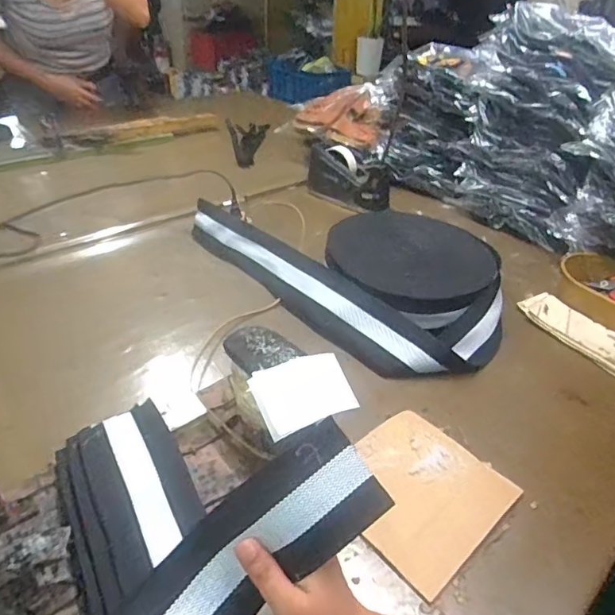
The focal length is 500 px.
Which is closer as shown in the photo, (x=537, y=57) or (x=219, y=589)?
(x=219, y=589)

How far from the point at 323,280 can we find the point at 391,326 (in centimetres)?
13.6

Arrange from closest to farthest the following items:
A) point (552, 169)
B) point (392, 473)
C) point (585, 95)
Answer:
point (392, 473) < point (585, 95) < point (552, 169)

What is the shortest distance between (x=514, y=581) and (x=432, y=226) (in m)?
0.554

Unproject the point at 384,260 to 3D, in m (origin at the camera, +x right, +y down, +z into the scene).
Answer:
(0.121, -0.074, 0.773)

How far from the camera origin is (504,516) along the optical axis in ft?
1.674

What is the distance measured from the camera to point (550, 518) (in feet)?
1.681

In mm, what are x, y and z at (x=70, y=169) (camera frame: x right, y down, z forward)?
(-594, -352, 1316)

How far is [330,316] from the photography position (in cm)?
72.7

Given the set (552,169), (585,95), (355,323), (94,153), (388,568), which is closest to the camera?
(388,568)

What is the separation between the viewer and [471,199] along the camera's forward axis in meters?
1.081

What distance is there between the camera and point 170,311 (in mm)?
784

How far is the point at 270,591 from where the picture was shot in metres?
0.361

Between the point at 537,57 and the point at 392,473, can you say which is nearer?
the point at 392,473

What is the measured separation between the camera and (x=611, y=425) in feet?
1.985

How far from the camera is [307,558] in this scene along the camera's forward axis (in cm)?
36.6

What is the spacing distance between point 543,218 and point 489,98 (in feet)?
0.888

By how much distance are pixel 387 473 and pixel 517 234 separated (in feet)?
2.277

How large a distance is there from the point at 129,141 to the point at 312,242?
62.3cm

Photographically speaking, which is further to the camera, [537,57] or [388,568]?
[537,57]

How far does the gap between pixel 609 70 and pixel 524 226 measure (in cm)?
32.6

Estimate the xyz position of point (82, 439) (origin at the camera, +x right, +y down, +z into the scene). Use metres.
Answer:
(-0.220, 0.129, 0.531)

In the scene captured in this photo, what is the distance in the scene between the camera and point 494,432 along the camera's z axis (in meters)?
0.594
